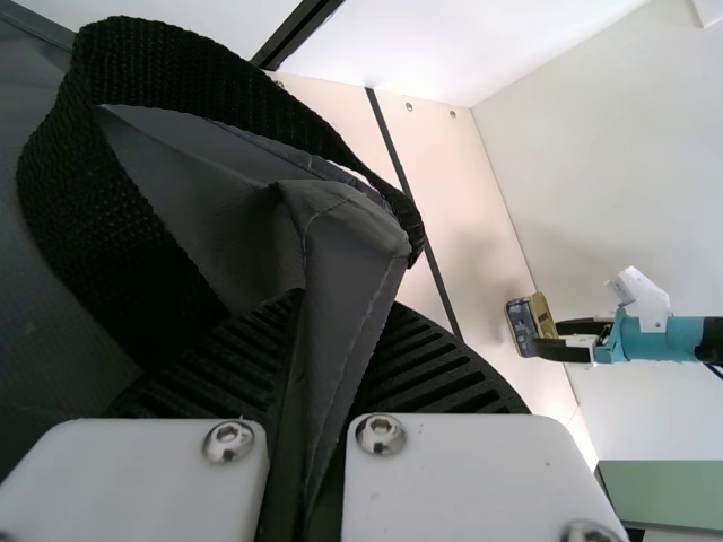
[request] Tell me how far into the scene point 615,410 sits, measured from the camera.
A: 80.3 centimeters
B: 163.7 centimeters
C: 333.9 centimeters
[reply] A: 80.3 centimeters
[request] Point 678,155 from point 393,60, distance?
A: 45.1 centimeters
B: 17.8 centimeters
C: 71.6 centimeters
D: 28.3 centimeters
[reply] A: 45.1 centimeters
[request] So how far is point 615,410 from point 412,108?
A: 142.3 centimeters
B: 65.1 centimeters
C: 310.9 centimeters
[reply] B: 65.1 centimeters
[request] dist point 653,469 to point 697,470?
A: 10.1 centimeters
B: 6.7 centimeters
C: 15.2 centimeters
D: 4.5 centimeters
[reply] C: 15.2 centimeters
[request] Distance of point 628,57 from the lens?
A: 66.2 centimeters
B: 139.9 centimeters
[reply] A: 66.2 centimeters
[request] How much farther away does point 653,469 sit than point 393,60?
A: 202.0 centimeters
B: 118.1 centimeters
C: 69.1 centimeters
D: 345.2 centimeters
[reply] B: 118.1 centimeters
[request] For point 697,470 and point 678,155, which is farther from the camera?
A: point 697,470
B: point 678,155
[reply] A: point 697,470
